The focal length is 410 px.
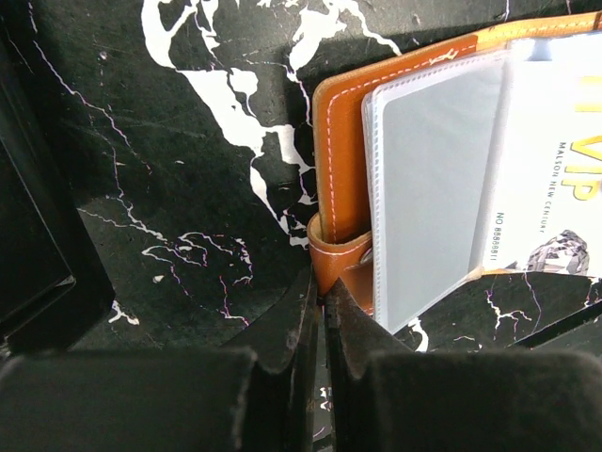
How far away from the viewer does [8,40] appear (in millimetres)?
102

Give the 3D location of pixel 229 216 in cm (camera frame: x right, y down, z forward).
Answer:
(-2.4, -0.3, 13.9)

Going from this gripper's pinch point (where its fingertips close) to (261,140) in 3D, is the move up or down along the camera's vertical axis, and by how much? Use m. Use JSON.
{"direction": "up", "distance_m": 0.046}

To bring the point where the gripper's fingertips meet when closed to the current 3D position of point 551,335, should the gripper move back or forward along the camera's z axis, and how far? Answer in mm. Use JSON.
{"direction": "forward", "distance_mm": 77}

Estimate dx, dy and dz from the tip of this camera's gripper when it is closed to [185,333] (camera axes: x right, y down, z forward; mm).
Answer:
(-52, 23, 12)

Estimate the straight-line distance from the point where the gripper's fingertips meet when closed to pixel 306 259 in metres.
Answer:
0.01

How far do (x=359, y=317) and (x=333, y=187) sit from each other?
0.04 m

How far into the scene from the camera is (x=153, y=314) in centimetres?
15.3

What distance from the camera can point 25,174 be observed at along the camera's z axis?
0.09 metres

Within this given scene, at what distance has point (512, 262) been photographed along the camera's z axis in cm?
16.5

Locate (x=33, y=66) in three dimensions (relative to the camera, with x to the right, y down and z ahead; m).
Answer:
(-0.067, -0.040, 0.106)

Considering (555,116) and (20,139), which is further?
(555,116)

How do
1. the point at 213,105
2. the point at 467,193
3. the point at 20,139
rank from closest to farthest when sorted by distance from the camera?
the point at 20,139 < the point at 213,105 < the point at 467,193

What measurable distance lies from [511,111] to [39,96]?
0.14 m

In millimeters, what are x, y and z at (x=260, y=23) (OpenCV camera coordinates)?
(-11, -55, 112)

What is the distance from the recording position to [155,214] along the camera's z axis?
0.438 feet

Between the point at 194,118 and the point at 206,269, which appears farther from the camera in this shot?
the point at 206,269

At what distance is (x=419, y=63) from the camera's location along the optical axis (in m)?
0.11

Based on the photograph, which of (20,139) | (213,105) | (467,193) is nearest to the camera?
(20,139)

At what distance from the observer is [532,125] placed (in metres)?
0.13

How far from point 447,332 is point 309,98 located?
5.47 inches

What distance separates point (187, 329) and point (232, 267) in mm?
33

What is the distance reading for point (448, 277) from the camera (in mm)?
156

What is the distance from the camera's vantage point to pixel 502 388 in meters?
0.03

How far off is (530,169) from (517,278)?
2.82 inches

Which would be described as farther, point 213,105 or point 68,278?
point 213,105

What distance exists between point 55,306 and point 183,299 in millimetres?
58
